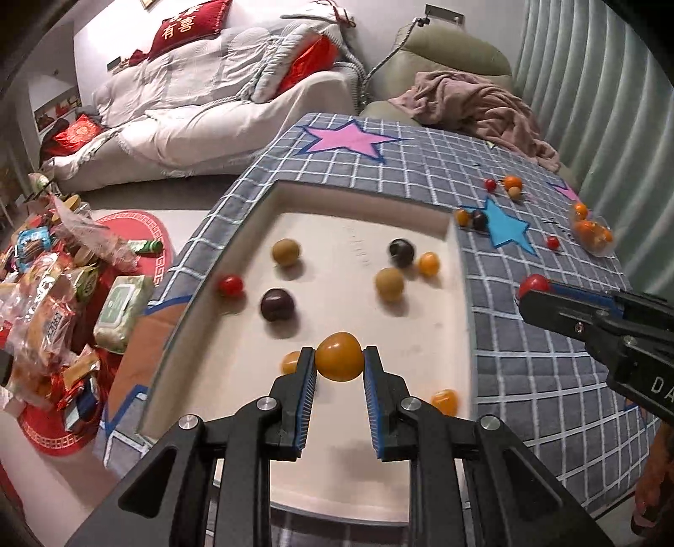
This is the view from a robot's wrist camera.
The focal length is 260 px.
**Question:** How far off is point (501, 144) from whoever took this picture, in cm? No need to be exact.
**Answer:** 73 cm

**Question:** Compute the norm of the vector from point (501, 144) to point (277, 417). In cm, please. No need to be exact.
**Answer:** 107 cm

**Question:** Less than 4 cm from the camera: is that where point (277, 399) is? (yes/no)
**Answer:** No

